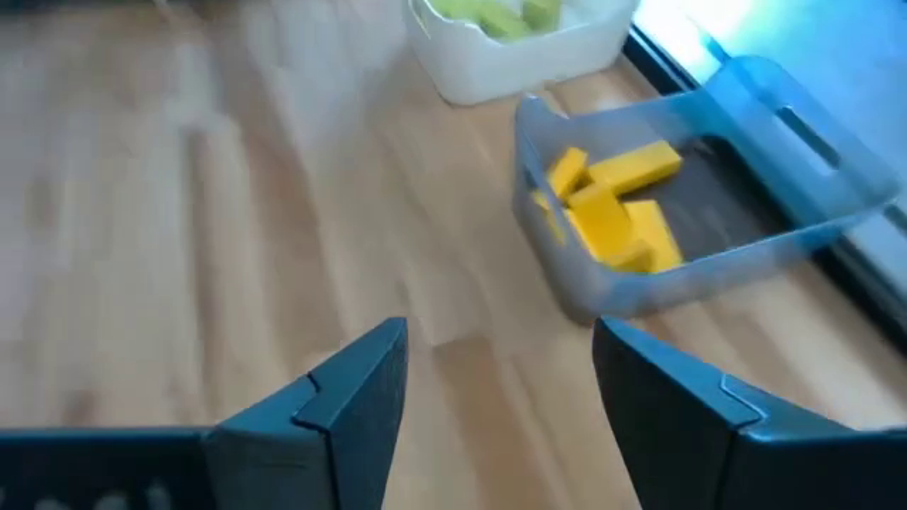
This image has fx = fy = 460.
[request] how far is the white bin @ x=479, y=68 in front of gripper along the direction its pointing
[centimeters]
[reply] ~30.4 cm
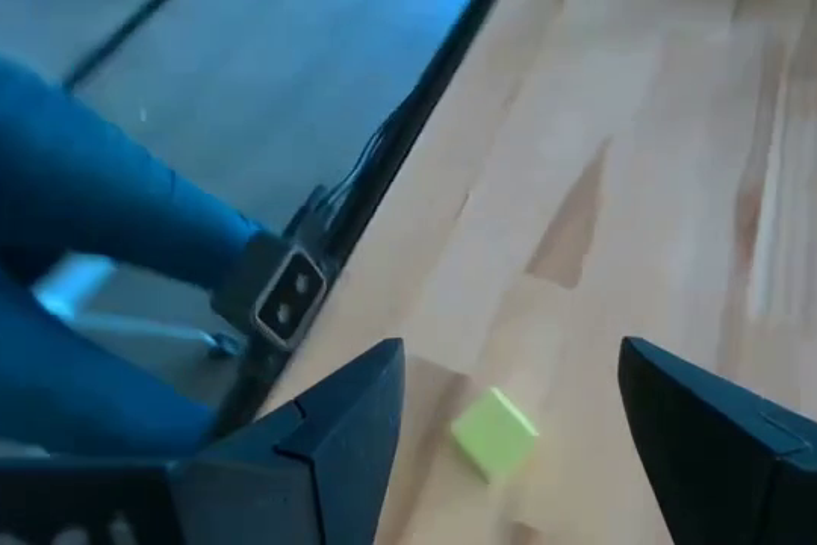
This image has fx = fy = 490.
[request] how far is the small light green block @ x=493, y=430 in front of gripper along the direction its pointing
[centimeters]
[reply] ~8.7 cm
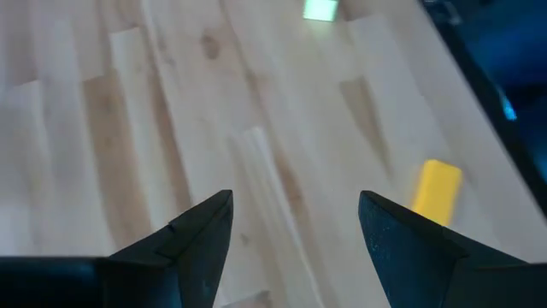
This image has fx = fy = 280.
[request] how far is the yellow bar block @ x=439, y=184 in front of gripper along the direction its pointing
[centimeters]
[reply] ~13.7 cm
